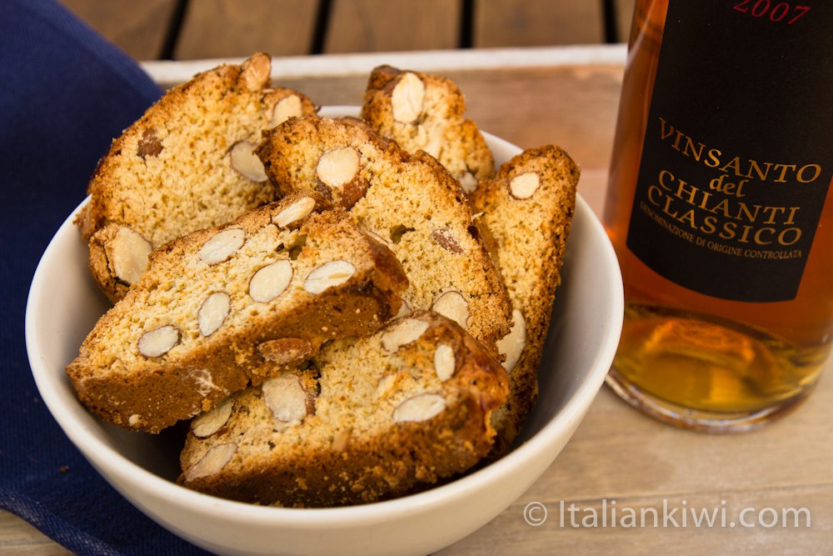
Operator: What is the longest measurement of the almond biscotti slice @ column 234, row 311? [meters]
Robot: 0.080 m
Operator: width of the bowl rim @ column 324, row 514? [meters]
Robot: 0.117 m
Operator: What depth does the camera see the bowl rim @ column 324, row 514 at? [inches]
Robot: 10.9 in
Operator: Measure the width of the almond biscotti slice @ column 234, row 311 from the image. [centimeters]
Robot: 3.8 cm
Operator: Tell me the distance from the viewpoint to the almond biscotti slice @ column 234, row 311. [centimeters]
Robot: 30.5 cm
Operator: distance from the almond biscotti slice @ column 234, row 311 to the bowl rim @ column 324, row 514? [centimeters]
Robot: 5.7 cm
